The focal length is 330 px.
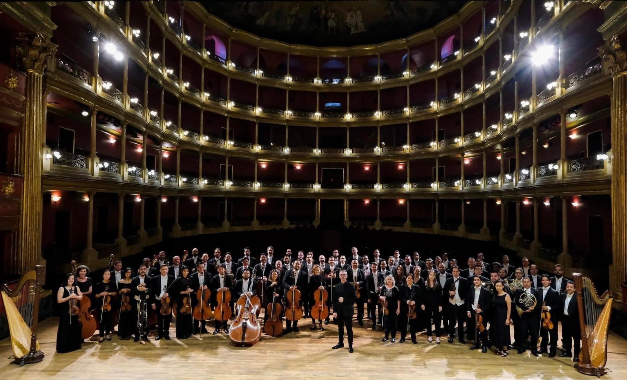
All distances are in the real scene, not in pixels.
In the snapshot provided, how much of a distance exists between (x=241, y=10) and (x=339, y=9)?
24.3 ft

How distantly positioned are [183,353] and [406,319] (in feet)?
17.6

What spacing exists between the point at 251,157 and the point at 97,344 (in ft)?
61.7

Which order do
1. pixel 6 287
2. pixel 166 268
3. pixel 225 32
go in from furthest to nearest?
pixel 225 32 > pixel 166 268 > pixel 6 287

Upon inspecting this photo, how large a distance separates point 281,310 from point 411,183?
19.1 meters

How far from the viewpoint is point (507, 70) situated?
17078 millimetres

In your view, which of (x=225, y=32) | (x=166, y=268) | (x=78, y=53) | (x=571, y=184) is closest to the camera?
(x=166, y=268)

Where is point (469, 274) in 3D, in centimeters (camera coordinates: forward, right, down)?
(978, 462, 249)

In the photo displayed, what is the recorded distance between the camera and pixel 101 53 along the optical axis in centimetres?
1488

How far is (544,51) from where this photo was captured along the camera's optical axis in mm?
13469

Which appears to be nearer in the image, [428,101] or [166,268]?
[166,268]

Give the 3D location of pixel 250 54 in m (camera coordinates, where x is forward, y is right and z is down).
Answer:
(26.14, -4.98, -10.72)

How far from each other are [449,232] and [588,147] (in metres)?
10.6

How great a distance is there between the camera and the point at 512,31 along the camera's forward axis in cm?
1803

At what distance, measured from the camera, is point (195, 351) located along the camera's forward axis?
766 centimetres

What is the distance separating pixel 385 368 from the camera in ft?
22.8

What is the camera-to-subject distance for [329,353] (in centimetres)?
761

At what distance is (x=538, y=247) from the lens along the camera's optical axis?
14328 millimetres

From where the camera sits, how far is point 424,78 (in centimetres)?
2466

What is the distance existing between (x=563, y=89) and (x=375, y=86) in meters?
15.1

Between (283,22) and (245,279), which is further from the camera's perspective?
(283,22)

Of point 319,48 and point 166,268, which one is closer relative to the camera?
point 166,268

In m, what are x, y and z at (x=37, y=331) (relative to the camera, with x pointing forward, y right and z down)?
(8.62, -7.21, 3.69)
